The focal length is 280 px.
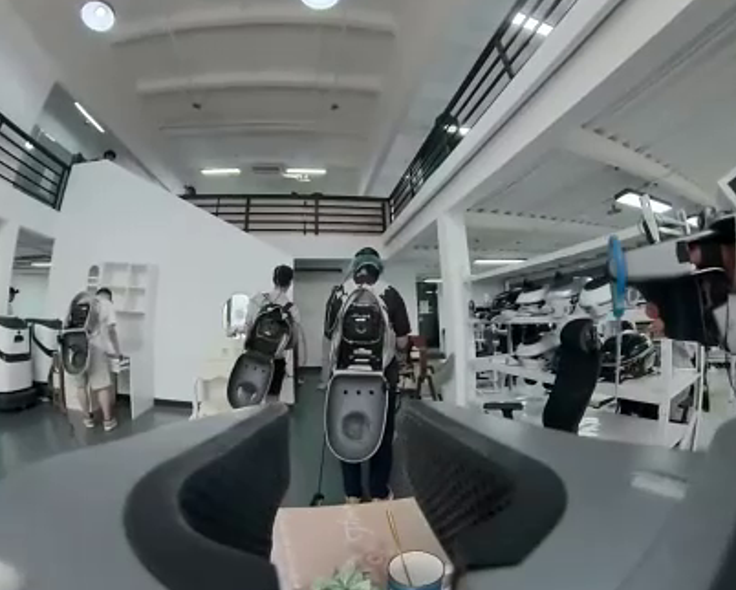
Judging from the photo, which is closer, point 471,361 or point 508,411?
point 508,411

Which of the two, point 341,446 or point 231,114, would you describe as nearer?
point 341,446

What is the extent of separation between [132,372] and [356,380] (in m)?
2.906

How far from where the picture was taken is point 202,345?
3.114 meters

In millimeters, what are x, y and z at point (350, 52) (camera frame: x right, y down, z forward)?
(-255, -4479, 4001)

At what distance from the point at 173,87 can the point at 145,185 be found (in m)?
3.106

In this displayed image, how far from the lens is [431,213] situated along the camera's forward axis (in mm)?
3244

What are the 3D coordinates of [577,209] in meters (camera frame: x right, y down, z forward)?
(3.098, -1.180, 3.435)

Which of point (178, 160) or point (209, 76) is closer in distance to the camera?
point (209, 76)

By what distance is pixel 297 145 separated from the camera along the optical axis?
6480 millimetres

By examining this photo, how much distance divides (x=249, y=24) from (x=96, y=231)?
4.176m

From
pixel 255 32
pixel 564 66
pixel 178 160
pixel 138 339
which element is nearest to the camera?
pixel 564 66

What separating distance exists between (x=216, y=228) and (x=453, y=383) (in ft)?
11.184

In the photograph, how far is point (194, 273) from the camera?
3124mm

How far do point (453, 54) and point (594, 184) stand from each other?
318.8 cm

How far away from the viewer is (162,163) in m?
5.385

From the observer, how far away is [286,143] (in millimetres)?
6365

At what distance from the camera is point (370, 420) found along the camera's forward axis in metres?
1.321

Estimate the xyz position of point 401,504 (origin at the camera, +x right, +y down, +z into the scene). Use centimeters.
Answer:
(9.2, 53.5, 62.2)

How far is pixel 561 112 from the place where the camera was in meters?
1.304

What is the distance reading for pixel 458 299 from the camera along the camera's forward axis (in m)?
2.838

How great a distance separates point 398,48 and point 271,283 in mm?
4651

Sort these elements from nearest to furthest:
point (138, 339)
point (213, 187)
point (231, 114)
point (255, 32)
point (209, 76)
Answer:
point (138, 339) → point (255, 32) → point (209, 76) → point (231, 114) → point (213, 187)
